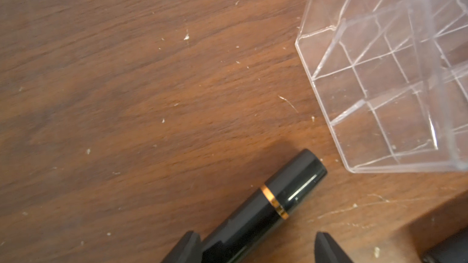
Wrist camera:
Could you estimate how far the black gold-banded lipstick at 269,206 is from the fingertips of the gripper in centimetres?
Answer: 1.5
